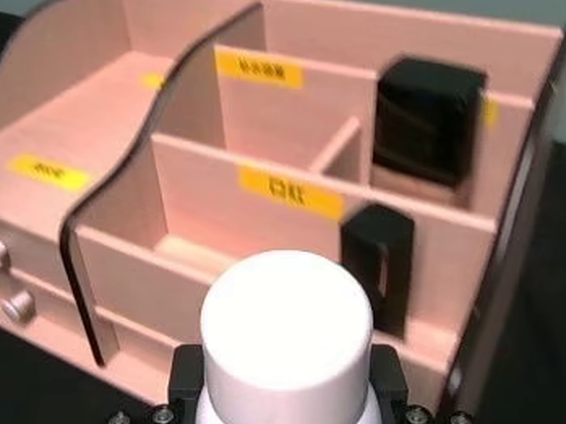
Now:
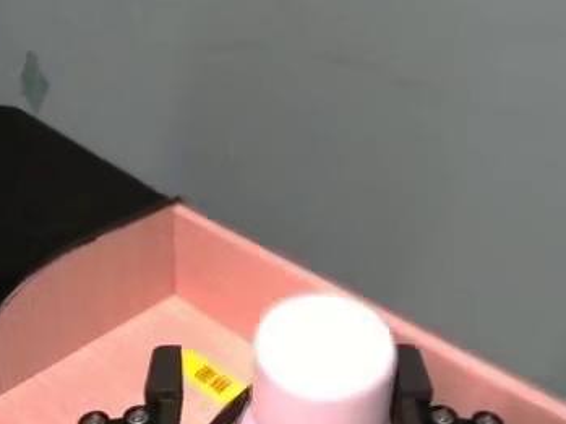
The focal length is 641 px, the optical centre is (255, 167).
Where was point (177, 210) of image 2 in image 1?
out of view
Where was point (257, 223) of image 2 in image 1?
hidden
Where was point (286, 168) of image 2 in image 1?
out of view
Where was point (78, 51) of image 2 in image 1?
out of view
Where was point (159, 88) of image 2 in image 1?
out of view
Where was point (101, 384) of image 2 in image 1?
[93, 101]
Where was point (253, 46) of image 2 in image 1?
out of view
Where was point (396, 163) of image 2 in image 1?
out of view
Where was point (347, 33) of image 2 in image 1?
out of view
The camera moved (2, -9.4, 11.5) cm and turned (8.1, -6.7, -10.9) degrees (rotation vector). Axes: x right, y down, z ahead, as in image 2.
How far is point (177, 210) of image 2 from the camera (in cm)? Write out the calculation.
In image 1: out of view, so can't triangulate
Depth ≈ 32.1 cm
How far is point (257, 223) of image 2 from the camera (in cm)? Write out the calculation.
In image 1: hidden, so can't triangulate
Depth ≈ 53.8 cm
